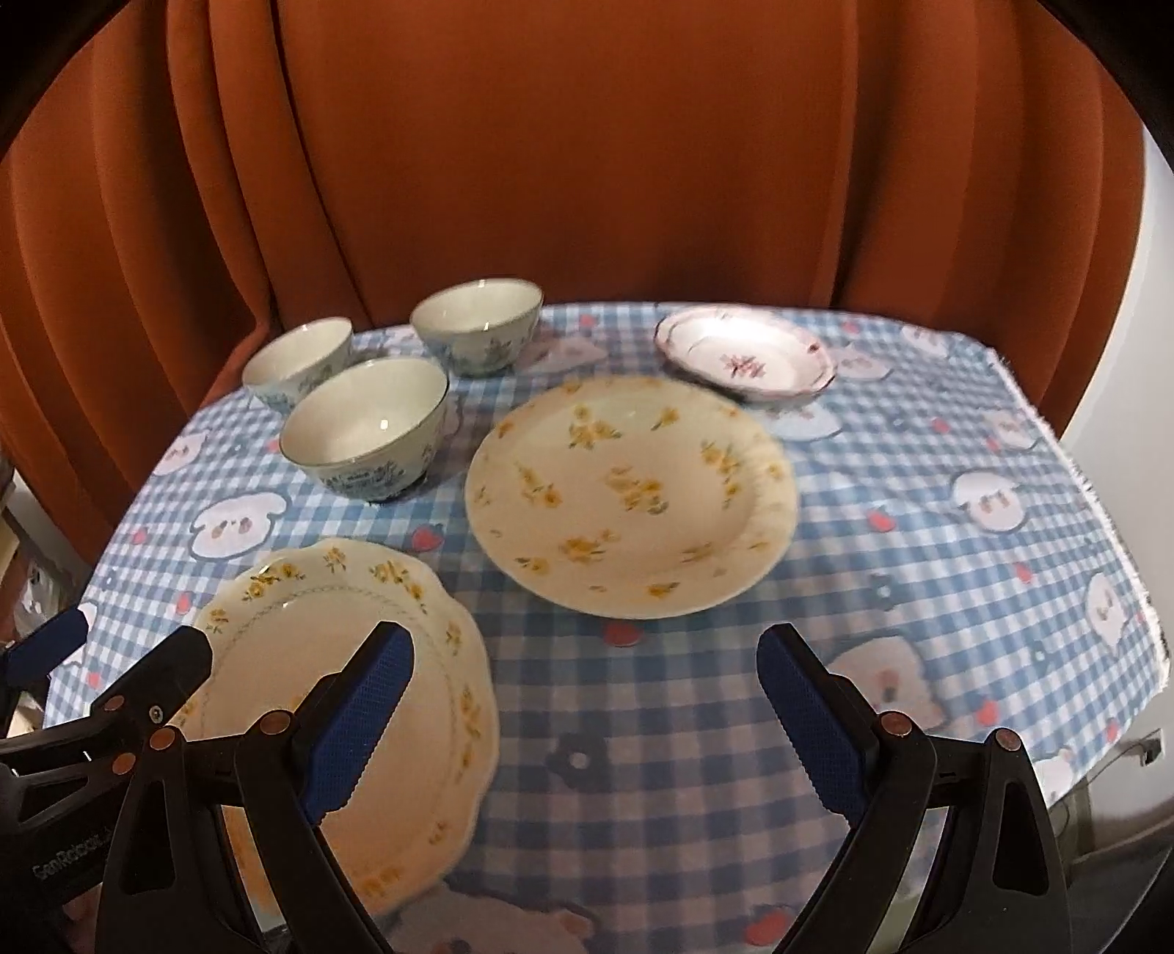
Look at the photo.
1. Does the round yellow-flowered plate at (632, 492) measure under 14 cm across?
nope
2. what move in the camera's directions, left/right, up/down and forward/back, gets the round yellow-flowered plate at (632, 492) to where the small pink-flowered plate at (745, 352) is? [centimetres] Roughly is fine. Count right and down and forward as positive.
(+13, -15, +13)
